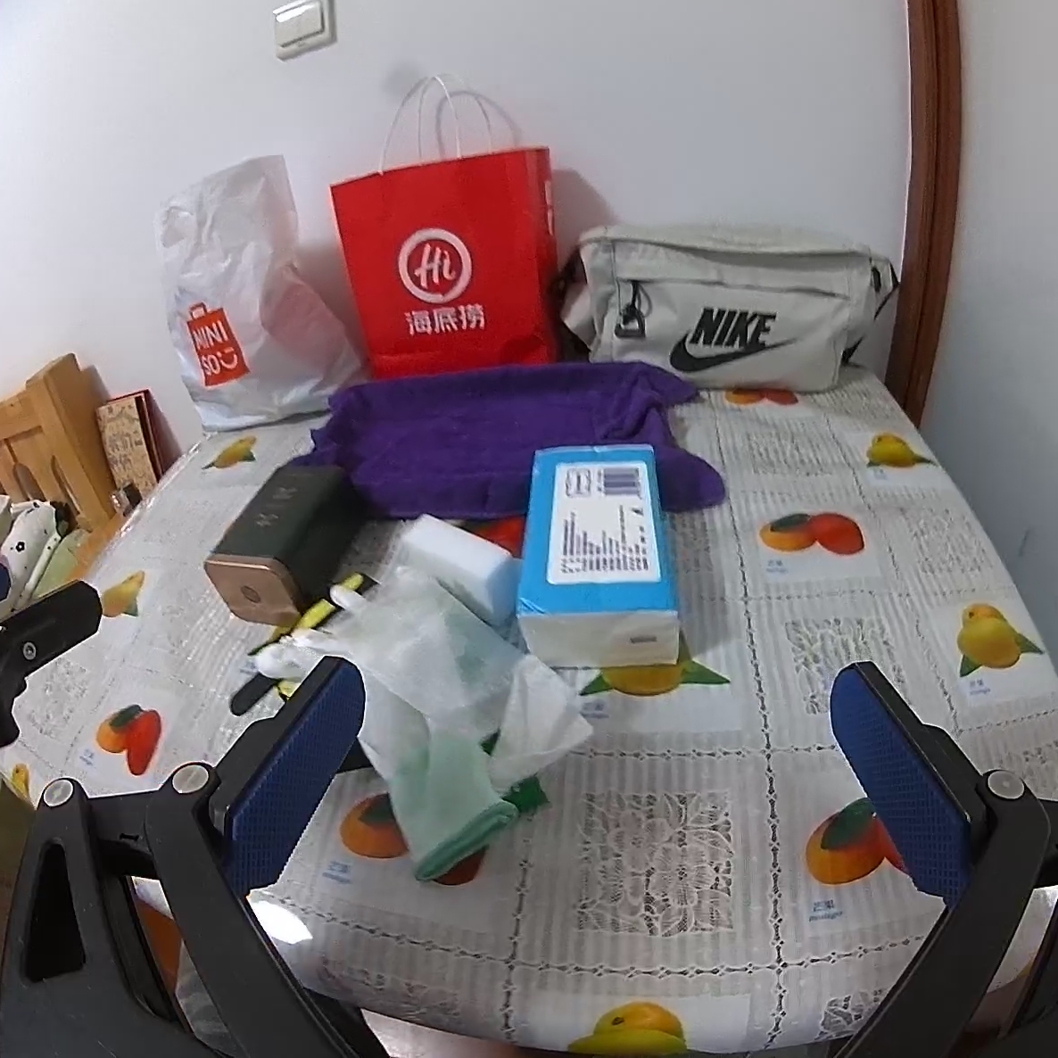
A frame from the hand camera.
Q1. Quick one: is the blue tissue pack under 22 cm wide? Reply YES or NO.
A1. YES

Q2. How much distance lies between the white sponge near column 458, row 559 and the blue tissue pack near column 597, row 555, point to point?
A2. 9.0 cm

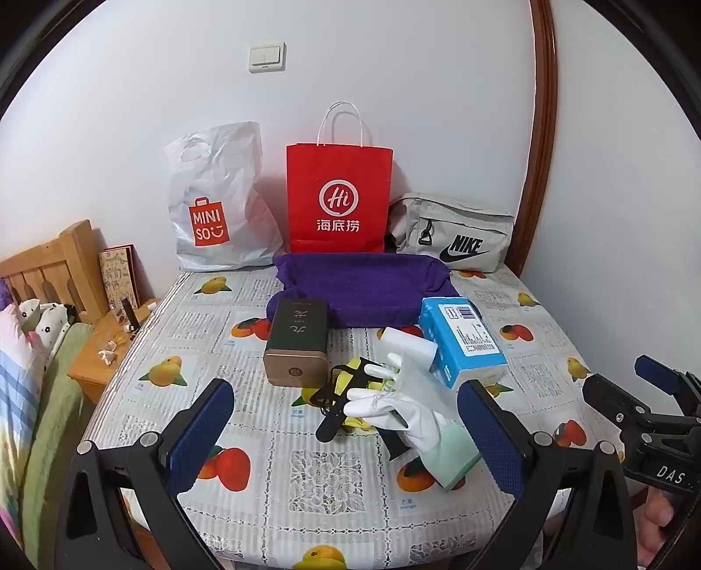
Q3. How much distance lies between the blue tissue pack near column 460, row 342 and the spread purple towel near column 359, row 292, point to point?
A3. 24.1 cm

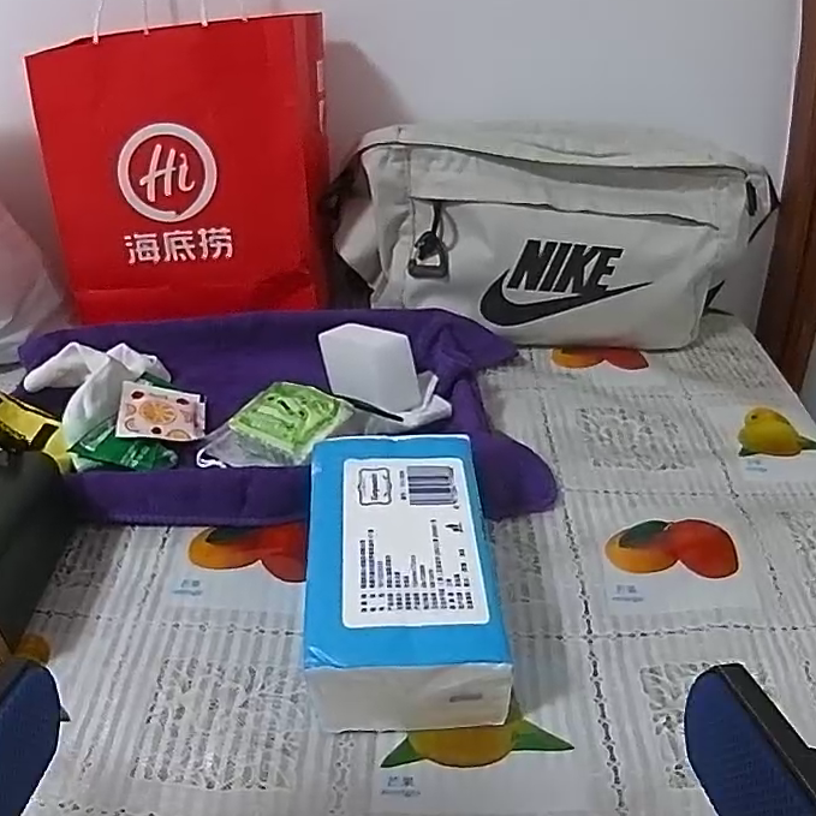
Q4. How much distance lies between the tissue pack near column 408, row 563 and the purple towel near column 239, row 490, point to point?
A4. 13.6 cm

